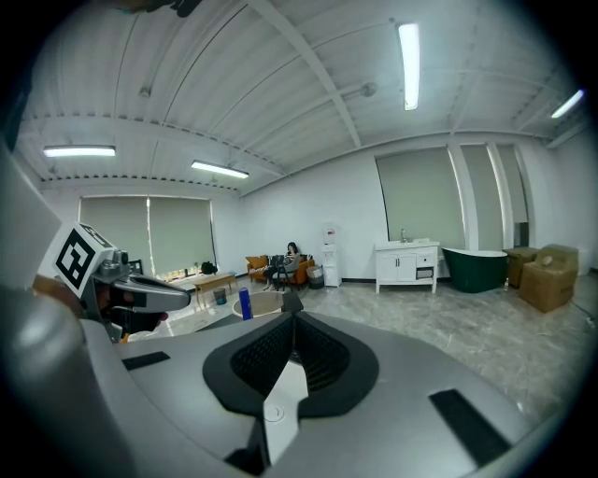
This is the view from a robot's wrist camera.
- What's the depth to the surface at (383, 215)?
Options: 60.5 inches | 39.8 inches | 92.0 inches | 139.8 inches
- 92.0 inches
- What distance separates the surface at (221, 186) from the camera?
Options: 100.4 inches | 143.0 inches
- 143.0 inches
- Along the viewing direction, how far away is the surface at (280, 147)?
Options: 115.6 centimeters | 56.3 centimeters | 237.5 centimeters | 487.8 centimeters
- 237.5 centimeters
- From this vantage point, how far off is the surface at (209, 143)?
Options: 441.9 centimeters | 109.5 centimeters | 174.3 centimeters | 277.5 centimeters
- 174.3 centimeters
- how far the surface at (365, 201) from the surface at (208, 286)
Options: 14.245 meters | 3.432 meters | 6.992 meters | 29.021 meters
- 3.432 meters
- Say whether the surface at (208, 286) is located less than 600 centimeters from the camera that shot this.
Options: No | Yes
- Yes
